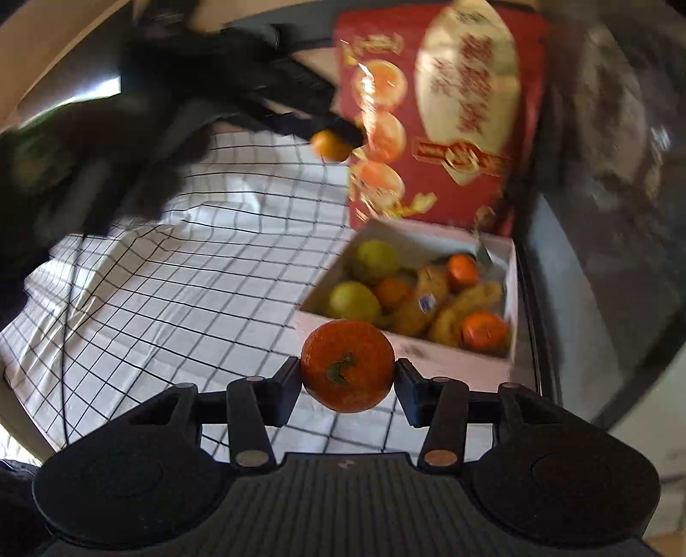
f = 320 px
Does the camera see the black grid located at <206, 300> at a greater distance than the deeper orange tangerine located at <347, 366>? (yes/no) Yes
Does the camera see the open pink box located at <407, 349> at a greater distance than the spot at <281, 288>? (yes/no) No
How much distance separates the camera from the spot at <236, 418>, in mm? About 70 mm
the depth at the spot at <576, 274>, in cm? About 22.8 cm
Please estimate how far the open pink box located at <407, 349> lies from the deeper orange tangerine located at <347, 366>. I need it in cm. About 15.1 cm
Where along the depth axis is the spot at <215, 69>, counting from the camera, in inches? About 5.0 in
